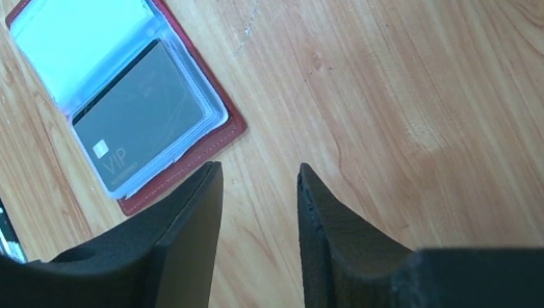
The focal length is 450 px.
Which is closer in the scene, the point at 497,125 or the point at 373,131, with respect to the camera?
the point at 497,125

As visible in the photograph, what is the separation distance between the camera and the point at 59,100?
284 millimetres

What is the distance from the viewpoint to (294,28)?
0.233 metres

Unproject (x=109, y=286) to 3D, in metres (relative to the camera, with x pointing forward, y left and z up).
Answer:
(0.053, 0.019, -0.015)

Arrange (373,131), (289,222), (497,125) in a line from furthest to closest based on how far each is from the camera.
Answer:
(289,222)
(373,131)
(497,125)

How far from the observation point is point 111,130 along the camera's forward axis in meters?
0.270

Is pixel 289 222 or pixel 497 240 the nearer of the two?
pixel 497 240

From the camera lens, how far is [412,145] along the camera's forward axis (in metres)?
0.225

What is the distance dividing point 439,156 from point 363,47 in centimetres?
6.6

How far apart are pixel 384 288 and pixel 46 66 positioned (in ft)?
0.960

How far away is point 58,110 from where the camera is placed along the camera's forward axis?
300 millimetres

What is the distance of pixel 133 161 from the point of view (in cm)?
26.7

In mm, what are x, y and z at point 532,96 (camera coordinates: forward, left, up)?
(201, -119, 26)

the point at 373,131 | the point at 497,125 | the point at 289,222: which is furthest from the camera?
the point at 289,222

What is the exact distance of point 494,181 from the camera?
215 millimetres

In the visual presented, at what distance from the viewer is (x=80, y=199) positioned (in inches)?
12.11

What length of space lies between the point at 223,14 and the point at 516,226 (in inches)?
7.30

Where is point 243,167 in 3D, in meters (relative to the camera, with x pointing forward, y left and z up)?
(0.260, 0.016, -0.007)

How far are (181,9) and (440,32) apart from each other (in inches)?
5.62

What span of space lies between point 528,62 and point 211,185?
16.0cm

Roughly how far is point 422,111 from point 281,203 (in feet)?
0.302

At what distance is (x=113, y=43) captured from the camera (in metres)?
0.261

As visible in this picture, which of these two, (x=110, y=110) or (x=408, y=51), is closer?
(x=408, y=51)
